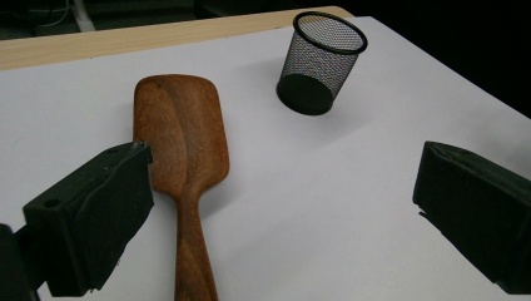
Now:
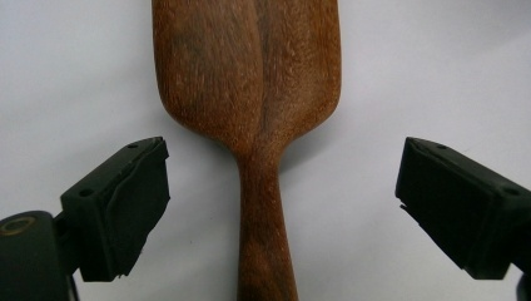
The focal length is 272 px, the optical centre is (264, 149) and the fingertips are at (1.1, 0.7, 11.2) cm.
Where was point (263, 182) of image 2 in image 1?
[189, 209]
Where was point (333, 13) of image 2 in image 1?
[221, 132]
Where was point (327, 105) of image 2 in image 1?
[222, 171]
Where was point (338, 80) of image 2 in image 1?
[226, 160]
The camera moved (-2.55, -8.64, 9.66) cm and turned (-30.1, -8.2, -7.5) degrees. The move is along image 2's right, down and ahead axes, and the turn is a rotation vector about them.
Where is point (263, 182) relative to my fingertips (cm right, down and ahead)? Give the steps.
Same point in image 1: (189, 209)
Lens distortion: small
Without the rotation = (189, 209) rotated by (30.1, 8.2, 7.5) degrees = (231, 55)
Parallax in y = 55 − 182 = -127 px
Pixels from centre = 55 − 149 = -94 px
Depth = (focal length × move down − pixels from centre × move ahead) / parallax = (272 × (-8.64) − (-94) × 9.66) / (-127) = (-2350.08 − (-908.04)) / (-127) = -1442.04 / (-127) = 11.4 cm
Right of the camera = (x − centre x) × depth / focal length = (263 − 264) × 11.4 / 272 = 0.0 cm
Down from the camera = (y − centre y) × depth / focal length = (182 − 149) × 11.4 / 272 = 1.4 cm
Offset = (right, down, depth) − fingertips = (0.0, 1.4, 11.4) − (1.1, 0.7, 11.2) = (-1.1, 0.7, 0.2) cm
Is that point where the fingertips would close? yes
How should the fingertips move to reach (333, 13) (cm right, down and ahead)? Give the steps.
Same point in image 1: (221, 132)
Lens distortion: small
Without the rotation = (221, 132) rotated by (30.1, 8.2, 7.5) degrees = (270, -35)
Parallax in x = 270 − 333 = -63 px
Pixels from centre = 270 − 264 = 6 px
Depth = (focal length × move right − pixels from centre × move ahead) / parallax = (272 × (-2.55) − 6 × 9.66) / (-63) = (-693.6 − 57.96) / (-63) = -751.56 / (-63) = 11.9 cm
Right of the camera = (x − centre x) × depth / focal length = (333 − 264) × 11.9 / 272 = 3.0 cm
Down from the camera = (y − centre y) × depth / focal length = (13 − 149) × 11.9 / 272 = -6.0 cm
Offset = (right, down, depth) − fingertips = (3.0, -6.0, 11.9) − (1.1, 0.7, 11.2) = (1.9, -6.7, 0.7) cm
Is that point where the fingertips would close? no
